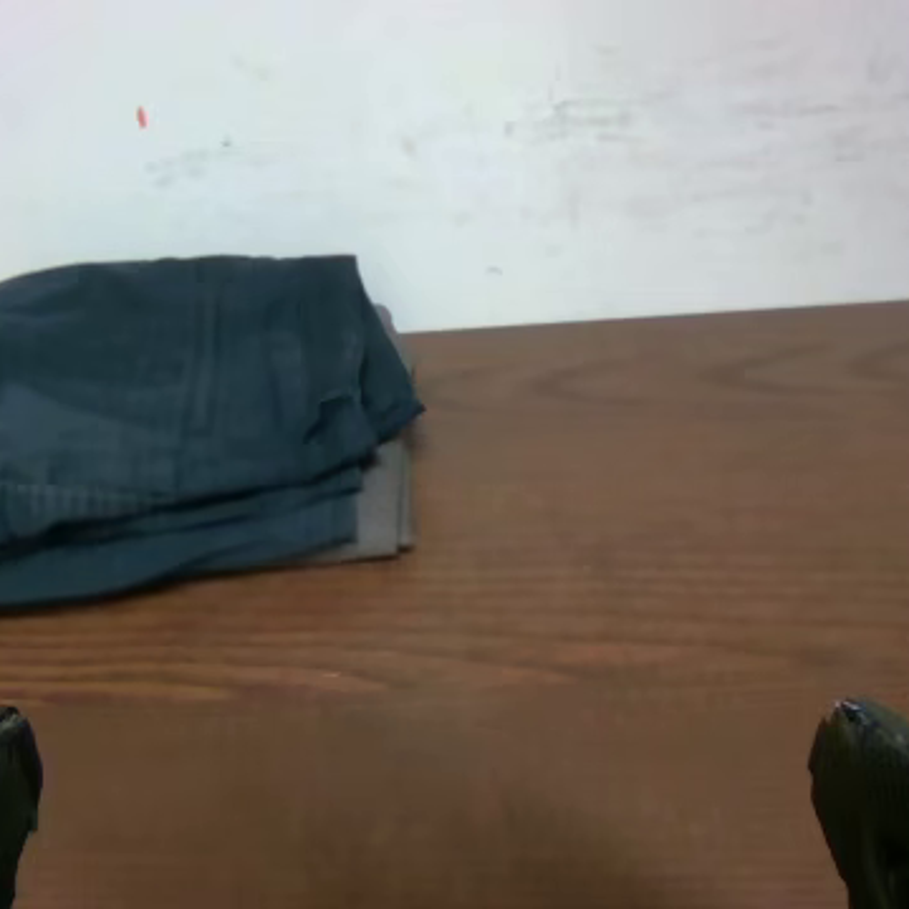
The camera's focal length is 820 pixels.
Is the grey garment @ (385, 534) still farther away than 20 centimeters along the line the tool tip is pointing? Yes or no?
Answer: Yes.
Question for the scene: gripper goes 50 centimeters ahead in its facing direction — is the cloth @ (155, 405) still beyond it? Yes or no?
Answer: No.
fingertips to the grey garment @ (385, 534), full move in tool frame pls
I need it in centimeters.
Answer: Left 1.9 centimeters, down 13.0 centimeters, forward 25.9 centimeters.
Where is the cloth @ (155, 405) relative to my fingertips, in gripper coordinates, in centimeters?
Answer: Left 14.1 centimeters, down 9.2 centimeters, forward 32.4 centimeters.
